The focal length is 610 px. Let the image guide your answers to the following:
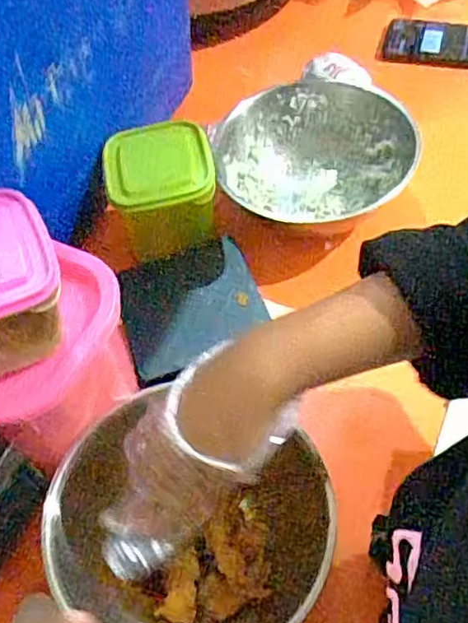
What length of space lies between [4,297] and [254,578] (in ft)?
0.814

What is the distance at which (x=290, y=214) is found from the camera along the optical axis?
670 mm

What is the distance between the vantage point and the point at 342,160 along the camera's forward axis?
27.09 inches

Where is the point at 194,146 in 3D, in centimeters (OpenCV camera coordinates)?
(-3.7, -15.3, 57.5)

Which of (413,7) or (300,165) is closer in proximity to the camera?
(300,165)

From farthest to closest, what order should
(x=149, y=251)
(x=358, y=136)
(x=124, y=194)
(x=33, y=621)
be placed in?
(x=358, y=136)
(x=149, y=251)
(x=124, y=194)
(x=33, y=621)

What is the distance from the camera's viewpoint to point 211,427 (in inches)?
14.05

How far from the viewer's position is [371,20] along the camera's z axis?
905 millimetres

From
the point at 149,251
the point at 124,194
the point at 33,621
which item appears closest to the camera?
the point at 33,621

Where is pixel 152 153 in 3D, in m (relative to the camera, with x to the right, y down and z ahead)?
(-0.076, -0.147, 0.574)

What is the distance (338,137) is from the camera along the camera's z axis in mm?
686

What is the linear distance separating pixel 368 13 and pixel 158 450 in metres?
0.771

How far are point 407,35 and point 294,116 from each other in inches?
9.53

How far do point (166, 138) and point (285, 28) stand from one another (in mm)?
436

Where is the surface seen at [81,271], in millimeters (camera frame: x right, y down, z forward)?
(-110, -28, 437)

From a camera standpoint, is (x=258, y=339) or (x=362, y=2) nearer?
(x=258, y=339)

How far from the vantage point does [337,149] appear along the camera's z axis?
2.266 ft

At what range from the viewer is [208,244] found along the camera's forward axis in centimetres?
60.4

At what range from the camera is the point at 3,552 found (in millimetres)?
443

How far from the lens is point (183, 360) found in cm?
57.5

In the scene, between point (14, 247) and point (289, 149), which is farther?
point (289, 149)

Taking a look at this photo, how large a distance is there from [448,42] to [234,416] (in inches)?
25.87

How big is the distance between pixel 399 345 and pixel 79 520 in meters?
0.256
